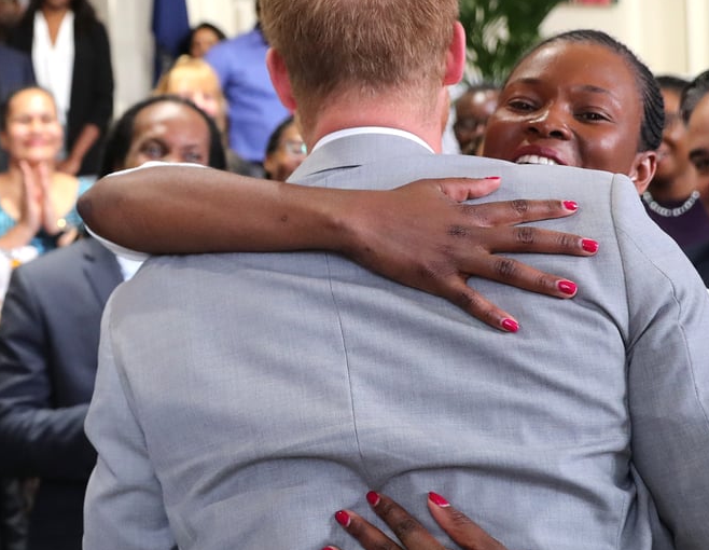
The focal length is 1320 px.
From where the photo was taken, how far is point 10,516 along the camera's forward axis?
359 cm

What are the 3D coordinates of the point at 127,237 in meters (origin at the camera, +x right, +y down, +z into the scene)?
(-0.25, -0.04, 1.44)

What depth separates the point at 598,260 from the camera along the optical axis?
50.5 inches

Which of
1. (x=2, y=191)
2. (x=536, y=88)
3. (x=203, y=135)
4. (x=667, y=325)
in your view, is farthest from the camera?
(x=2, y=191)

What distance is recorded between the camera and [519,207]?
1299mm

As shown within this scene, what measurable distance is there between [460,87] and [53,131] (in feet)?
7.47

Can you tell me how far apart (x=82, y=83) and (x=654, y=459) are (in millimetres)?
5651

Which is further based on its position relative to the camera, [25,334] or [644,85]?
[25,334]

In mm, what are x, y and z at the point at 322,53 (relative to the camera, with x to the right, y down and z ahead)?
(-33, -228, 1364)

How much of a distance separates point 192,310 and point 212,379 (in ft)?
0.26

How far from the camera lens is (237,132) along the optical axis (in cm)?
611

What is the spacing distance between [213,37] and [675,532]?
6023 mm

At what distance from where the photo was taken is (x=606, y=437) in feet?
4.20

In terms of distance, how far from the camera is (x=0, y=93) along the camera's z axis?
6.07 meters

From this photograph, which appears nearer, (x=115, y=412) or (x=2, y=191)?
(x=115, y=412)

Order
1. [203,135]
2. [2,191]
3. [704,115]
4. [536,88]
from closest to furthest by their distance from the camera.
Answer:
[536,88], [704,115], [203,135], [2,191]

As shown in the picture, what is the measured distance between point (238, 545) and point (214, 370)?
178 millimetres

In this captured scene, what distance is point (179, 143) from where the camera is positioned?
3.24m

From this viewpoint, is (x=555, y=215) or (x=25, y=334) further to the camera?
(x=25, y=334)

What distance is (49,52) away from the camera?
6598 millimetres

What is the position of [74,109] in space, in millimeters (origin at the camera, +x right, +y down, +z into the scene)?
(-1401, -829, 6628)

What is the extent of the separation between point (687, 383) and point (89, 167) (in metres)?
5.28

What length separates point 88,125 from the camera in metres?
6.44
